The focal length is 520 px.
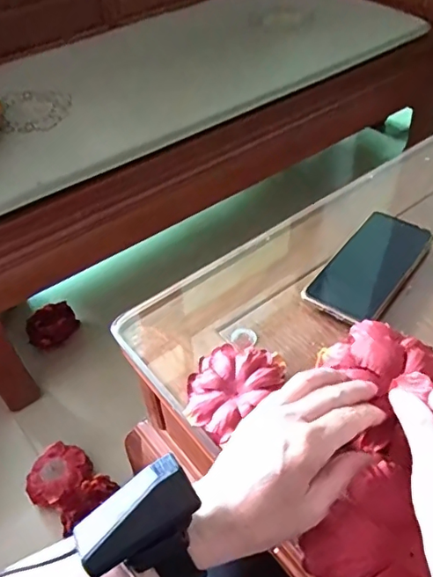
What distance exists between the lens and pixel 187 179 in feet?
3.24

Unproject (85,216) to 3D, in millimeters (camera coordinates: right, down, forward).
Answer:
(-223, -121, 897)

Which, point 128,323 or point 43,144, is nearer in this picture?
point 128,323

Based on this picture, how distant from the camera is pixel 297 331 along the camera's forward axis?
19.45 inches

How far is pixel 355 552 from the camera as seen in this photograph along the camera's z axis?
0.33m

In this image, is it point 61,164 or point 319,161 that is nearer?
point 61,164

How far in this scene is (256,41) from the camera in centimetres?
142.3

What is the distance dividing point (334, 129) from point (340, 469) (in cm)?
100.0

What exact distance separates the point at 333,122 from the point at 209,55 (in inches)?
17.53

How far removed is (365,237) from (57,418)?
77.2 cm

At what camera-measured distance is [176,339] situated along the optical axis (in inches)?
19.38

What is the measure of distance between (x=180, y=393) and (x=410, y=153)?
460 millimetres

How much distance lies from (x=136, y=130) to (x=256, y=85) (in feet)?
1.38

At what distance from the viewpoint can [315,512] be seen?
31.7 centimetres

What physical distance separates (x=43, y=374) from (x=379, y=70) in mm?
985

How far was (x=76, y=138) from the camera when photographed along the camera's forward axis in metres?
1.05

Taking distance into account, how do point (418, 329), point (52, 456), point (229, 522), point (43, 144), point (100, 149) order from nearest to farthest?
point (229, 522) → point (418, 329) → point (52, 456) → point (43, 144) → point (100, 149)

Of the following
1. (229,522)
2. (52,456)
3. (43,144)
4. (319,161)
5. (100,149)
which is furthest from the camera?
(319,161)

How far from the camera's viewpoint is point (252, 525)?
0.983 ft

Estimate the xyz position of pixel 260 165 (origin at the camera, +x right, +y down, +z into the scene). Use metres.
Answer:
(0.094, -0.257, 1.112)

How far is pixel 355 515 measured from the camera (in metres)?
0.34

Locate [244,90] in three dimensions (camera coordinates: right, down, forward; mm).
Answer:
(75, -532, 1437)

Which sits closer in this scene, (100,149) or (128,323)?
(128,323)
